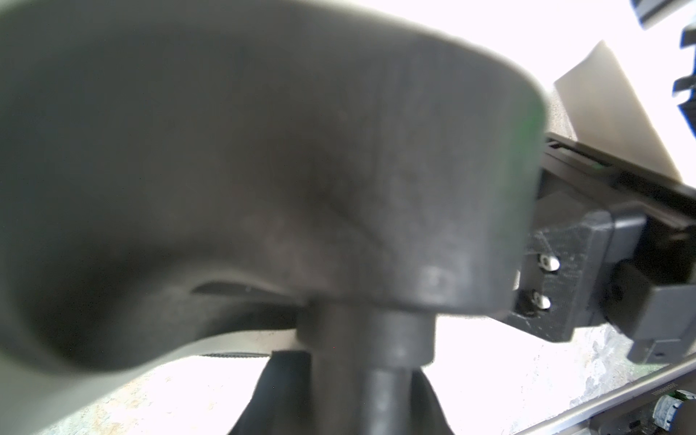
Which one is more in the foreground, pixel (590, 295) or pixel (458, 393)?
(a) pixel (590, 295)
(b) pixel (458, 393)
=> a
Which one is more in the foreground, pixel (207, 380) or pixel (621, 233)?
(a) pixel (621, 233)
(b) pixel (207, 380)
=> a
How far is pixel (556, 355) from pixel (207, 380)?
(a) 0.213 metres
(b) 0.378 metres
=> b
